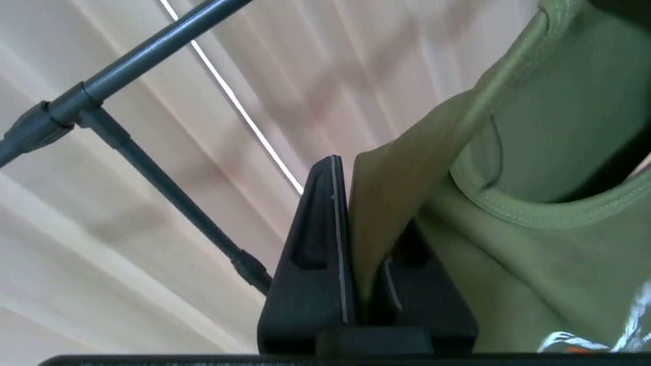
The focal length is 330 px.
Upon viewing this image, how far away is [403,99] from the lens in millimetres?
614
